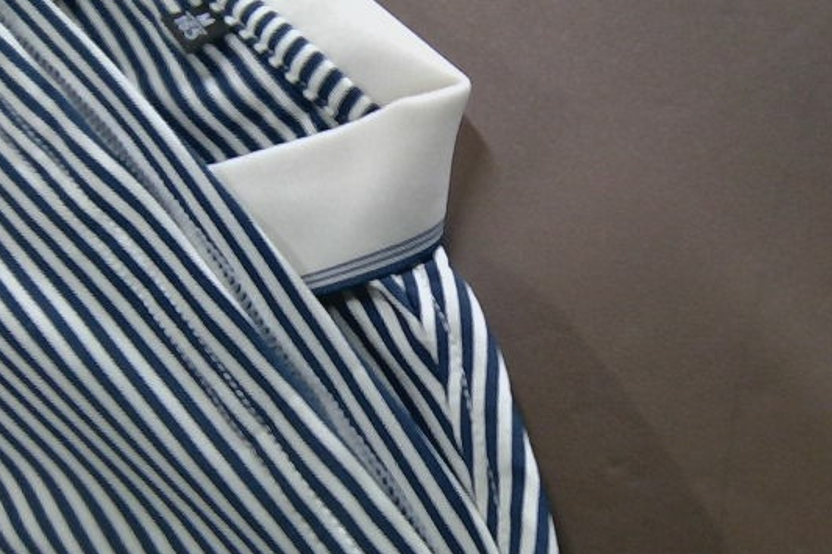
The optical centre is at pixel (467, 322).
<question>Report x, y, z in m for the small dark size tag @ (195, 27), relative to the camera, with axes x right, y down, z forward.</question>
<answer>(-0.074, -0.080, 0.196)</answer>
